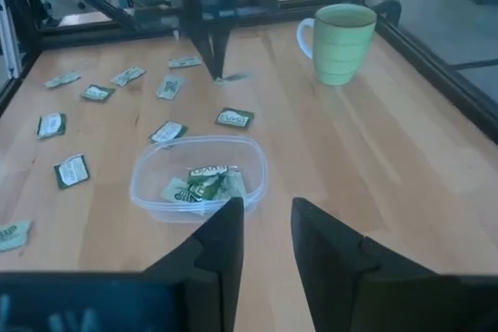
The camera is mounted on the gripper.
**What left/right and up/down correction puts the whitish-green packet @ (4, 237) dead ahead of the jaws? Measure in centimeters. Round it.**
Shift 27 centimeters to the left and 13 centimeters down.

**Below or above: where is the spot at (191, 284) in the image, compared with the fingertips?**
In the image, the spot at (191, 284) is below the fingertips.

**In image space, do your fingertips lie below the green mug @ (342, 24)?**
Yes.

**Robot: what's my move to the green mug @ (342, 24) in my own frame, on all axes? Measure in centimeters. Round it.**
14 centimeters to the right, 10 centimeters up and 38 centimeters forward to reach the green mug @ (342, 24).

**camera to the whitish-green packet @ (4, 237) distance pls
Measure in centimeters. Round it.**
About 33 centimeters.

